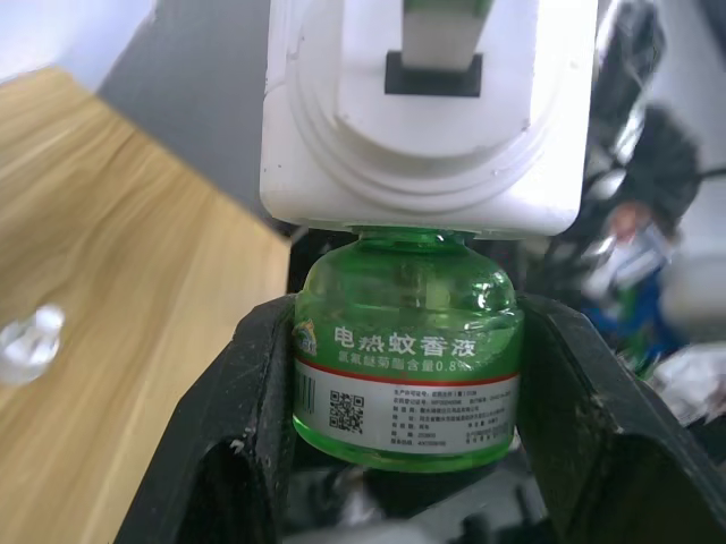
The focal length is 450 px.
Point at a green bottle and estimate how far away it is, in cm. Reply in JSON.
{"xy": [410, 317], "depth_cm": 7.1}
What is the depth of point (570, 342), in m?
0.070
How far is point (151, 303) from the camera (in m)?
0.330
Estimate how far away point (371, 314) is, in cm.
7.2
